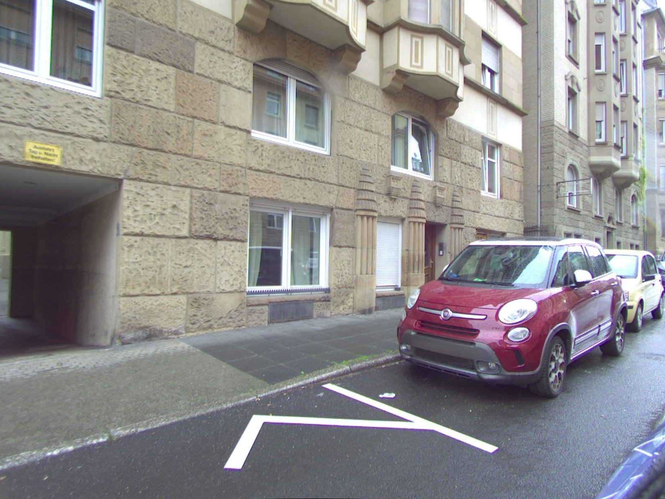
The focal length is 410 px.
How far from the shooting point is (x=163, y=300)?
610 centimetres

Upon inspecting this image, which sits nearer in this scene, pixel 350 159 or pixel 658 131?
pixel 350 159

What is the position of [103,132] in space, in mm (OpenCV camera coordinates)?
(-3157, -1554, 5543)

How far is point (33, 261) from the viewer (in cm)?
1250

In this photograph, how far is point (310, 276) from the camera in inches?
353

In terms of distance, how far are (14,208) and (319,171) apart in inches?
279

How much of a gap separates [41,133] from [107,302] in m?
2.47

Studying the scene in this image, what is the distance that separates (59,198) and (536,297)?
873 centimetres

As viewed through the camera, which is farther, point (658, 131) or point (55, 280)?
point (658, 131)

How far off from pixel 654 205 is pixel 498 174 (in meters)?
24.1

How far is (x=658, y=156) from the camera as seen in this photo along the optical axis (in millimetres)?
30267

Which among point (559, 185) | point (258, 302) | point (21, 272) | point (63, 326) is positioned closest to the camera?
point (258, 302)

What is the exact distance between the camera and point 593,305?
5.12 metres

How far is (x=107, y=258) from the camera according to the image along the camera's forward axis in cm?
625

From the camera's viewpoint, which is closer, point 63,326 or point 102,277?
point 102,277

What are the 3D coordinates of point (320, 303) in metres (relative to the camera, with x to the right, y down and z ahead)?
(-0.25, 1.04, 8.23)

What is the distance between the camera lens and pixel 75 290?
782cm

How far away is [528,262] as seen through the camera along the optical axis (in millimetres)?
7079

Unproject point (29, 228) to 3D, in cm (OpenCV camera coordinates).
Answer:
(-942, -63, 1245)

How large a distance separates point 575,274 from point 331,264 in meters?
4.65

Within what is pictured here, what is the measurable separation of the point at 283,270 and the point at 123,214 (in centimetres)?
306

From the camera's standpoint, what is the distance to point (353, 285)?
8868 millimetres

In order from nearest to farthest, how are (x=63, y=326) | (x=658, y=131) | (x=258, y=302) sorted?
(x=258, y=302)
(x=63, y=326)
(x=658, y=131)
